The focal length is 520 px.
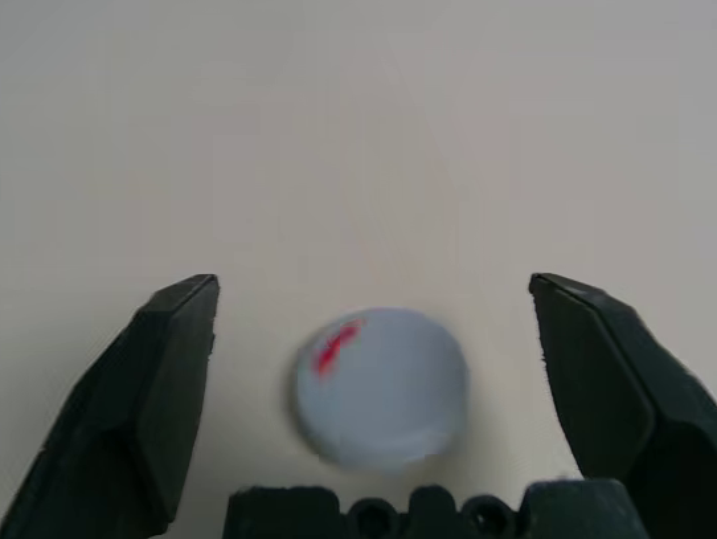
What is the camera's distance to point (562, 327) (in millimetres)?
106

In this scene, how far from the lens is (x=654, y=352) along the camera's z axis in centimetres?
8.6

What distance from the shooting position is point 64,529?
0.060 m

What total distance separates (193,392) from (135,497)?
0.023 meters

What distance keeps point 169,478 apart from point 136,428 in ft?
0.051

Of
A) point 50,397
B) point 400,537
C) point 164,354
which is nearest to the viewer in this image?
point 400,537

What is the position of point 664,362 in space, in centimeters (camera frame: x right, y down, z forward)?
(4.8, 1.5, 8.5)

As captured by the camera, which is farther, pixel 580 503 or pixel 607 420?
pixel 607 420

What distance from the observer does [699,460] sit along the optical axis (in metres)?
0.073

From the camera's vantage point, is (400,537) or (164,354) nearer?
(400,537)

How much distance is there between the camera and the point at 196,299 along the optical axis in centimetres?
10.4

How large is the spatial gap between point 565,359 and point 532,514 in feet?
0.164

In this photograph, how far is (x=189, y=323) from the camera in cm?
9.9

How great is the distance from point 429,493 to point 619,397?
39 millimetres

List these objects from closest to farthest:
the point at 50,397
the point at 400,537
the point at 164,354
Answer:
1. the point at 400,537
2. the point at 164,354
3. the point at 50,397

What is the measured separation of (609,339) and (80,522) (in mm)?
84

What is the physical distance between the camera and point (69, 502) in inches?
2.43

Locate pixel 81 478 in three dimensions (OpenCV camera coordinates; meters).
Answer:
(-0.035, 0.027, 0.065)

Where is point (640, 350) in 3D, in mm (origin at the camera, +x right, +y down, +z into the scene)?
(46, 13, 87)

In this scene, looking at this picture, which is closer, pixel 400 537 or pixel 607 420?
pixel 400 537

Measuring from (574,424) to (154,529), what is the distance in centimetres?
7.6

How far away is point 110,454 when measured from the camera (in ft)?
0.235

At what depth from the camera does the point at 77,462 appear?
0.213 ft
